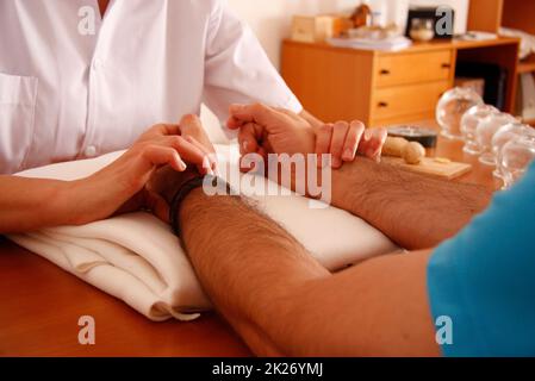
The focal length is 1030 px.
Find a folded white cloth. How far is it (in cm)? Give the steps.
Pixel: (159, 253)
Edges: (16, 242), (391, 242)
Span in pixels = 391 - 16 = 375 px
Actual span ≈ 42.1 cm
Distance from the camera = focal length · actual span / span in pixels = 1030 · 42.1 / 375 = 115.6 cm
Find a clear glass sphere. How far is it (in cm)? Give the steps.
Pixel: (455, 110)
Edges: (442, 135), (467, 88)
Span in pixels = √((467 - 442)² + (135 - 88)²) = 53 px
Actual span ≈ 9.7 cm
Distance from the camera = focal length · actual span / span in pixels = 1030 · 9.7 / 53 = 188.5 cm
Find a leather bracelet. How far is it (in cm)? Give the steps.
Pixel: (186, 193)
Edges: (169, 217), (215, 176)
Span in pixels = √((215 - 169)² + (217 - 176)²) = 62 px
Actual span ≈ 7.1 cm
Distance from the camera = focal length · actual span / span in pixels = 1030 · 7.1 / 62 = 118.0 cm
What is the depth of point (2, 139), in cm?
148.0
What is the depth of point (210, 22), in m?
1.697
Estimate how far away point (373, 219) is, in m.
1.243
